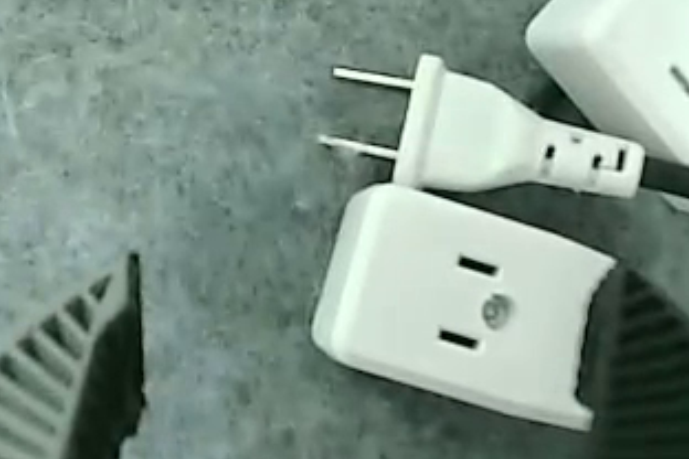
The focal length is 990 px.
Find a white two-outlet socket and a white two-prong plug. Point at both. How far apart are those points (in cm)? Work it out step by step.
White two-outlet socket: at (656, 34), depth ≈ 16.3 cm
White two-prong plug: at (469, 137), depth ≈ 16.6 cm
Difference in the image plane ≈ 3.4 cm
Depth difference = 16.6 − 16.3 = 0.3 cm
Straight-line distance = √(difference in the image plane² + depth difference²) = √(3.4² + 0.3²) = 3.4 cm
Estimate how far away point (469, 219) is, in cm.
16.1
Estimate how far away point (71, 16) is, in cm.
18.0
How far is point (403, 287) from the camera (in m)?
0.158
